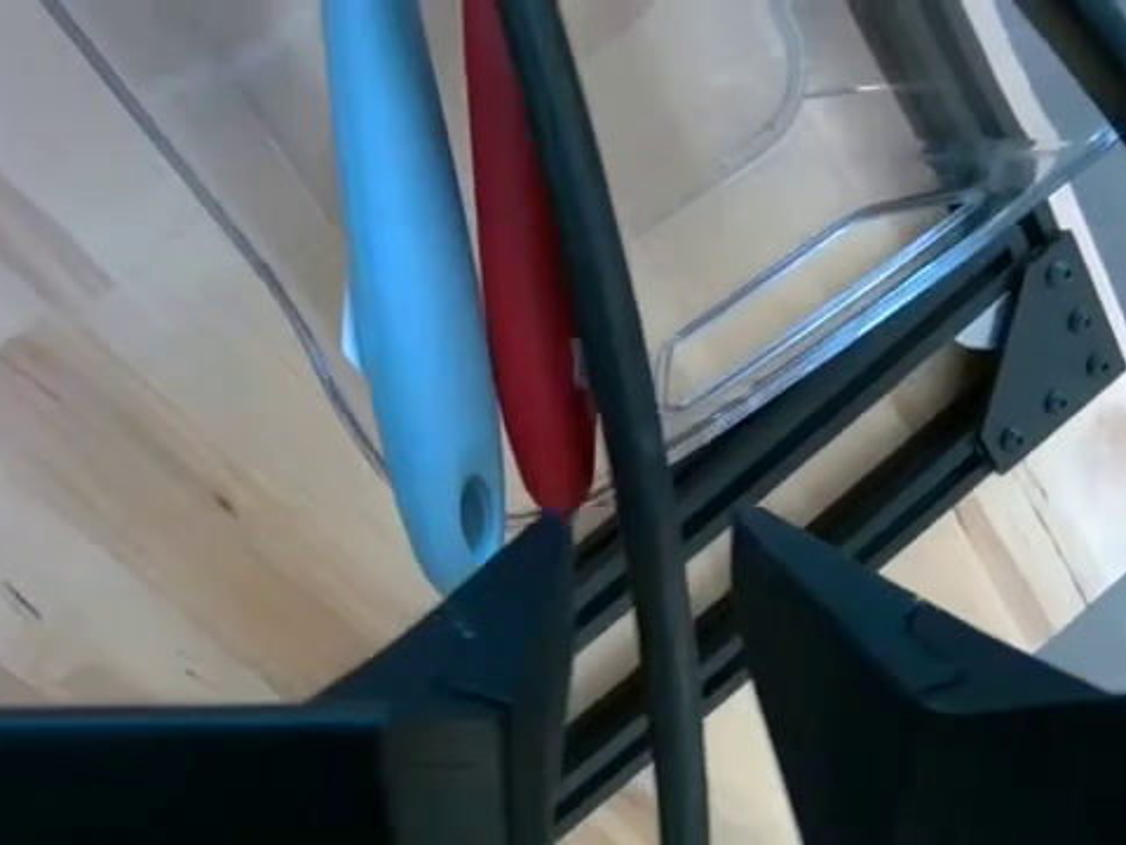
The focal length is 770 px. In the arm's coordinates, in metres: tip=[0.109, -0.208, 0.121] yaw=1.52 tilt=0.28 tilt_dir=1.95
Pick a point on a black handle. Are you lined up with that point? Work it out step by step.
Black handle: at (646, 470)
Going straight down, the gripper lands at: (669, 544)
Gap right in the picture: about -0.007 m
Gap up in the picture: about 0.015 m
Picture right, in the arm's axes = (cos(yaw), sin(yaw)) = (cos(1.52), sin(1.52)) = (0.051, 0.999)
Picture up, in the arm's axes = (-sin(yaw), cos(yaw)) = (-0.999, 0.051)
Move = gap right * picture right + gap up * picture up = -0.007 * (0.051, 0.999) + 0.015 * (-0.999, 0.051) = (-0.015, -0.006) m
Target = tip + move = (0.109, -0.208) + (-0.015, -0.006) = (0.094, -0.214) m
Distance to move = sqrt((-0.015)^2 + (-0.006)^2) = 0.016 m
Lined up (within 0.02 m)? 0.016 < 0.02, so yes
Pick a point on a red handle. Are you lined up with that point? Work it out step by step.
Red handle: at (524, 306)
Going straight down, the gripper lands at: (669, 544)
Gap right in the picture: about -0.017 m
Gap up in the picture: about 0.032 m
Picture right, in the arm's axes = (cos(yaw), sin(yaw)) = (cos(1.52), sin(1.52)) = (0.051, 0.999)
Picture up, in the arm's axes = (-sin(yaw), cos(yaw)) = (-0.999, 0.051)
Move = gap right * picture right + gap up * picture up = -0.017 * (0.051, 0.999) + 0.032 * (-0.999, 0.051) = (-0.033, -0.015) m
Target = tip + move = (0.109, -0.208) + (-0.033, -0.015) = (0.076, -0.223) m
Distance to move = sqrt((-0.033)^2 + (-0.015)^2) = 0.036 m
Lined up (within 0.02 m)? 0.036 >= 0.02, so no
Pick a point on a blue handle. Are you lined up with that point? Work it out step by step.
Blue handle: at (407, 306)
Going straight down, the gripper lands at: (669, 544)
Gap right in the picture: about -0.035 m
Gap up in the picture: about 0.032 m
Picture right, in the arm's axes = (cos(yaw), sin(yaw)) = (cos(1.52), sin(1.52)) = (0.051, 0.999)
Picture up, in the arm's axes = (-sin(yaw), cos(yaw)) = (-0.999, 0.051)
Move = gap right * picture right + gap up * picture up = -0.035 * (0.051, 0.999) + 0.032 * (-0.999, 0.051) = (-0.034, -0.033) m
Target = tip + move = (0.109, -0.208) + (-0.034, -0.033) = (0.075, -0.241) m
Distance to move = sqrt((-0.034)^2 + (-0.033)^2) = 0.047 m
Lined up (within 0.02 m)? 0.047 >= 0.02, so no
